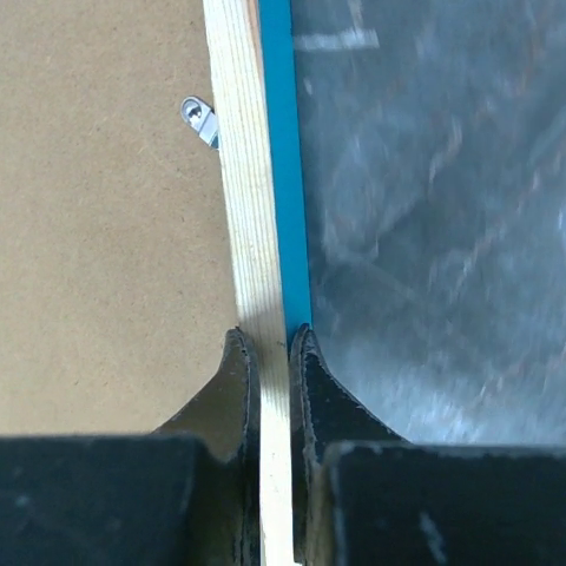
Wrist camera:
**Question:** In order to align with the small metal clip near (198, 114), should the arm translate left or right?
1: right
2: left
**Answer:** 2

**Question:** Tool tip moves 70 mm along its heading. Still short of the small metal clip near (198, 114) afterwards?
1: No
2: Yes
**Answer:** 1

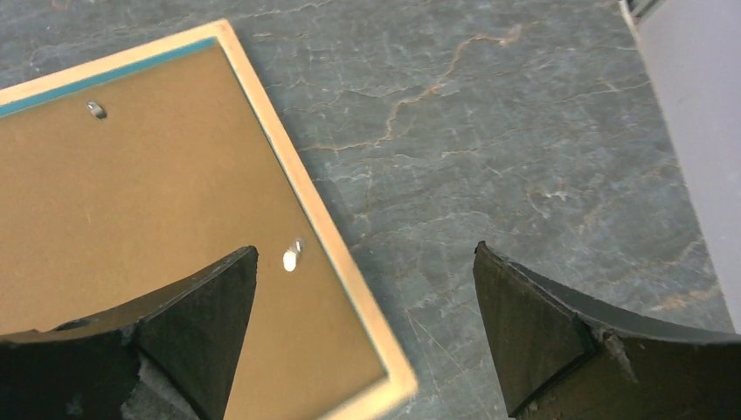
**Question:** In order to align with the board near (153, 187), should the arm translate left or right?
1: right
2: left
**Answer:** 2

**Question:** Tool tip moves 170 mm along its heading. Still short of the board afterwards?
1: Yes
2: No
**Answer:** 2

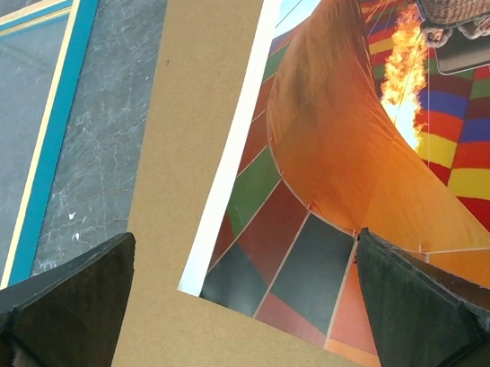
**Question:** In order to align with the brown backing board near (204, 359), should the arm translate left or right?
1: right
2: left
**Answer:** 2

